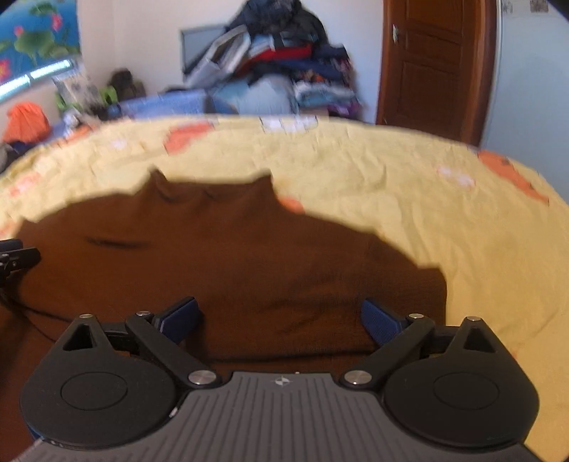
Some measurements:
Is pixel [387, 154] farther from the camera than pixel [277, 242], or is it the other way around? Pixel [387, 154].
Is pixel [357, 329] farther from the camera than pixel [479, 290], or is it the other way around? Pixel [479, 290].
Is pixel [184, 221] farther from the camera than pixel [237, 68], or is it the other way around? Pixel [237, 68].
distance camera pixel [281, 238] 21.1 centimeters.
